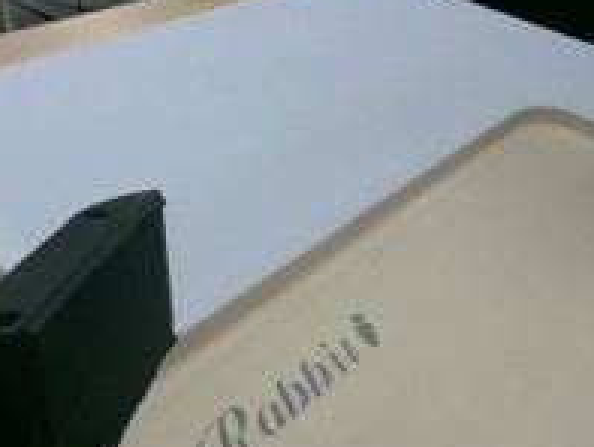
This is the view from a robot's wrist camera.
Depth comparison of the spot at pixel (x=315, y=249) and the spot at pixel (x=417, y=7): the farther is the spot at pixel (x=417, y=7).
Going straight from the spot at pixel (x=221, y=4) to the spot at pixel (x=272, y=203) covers 33.1 centimetres.
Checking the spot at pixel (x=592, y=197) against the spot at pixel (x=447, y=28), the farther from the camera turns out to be the spot at pixel (x=447, y=28).
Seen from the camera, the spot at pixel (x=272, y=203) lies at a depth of 37.6 centimetres.
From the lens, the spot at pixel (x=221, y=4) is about 63.3 centimetres away.
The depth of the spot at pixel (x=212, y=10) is 59.5 centimetres.
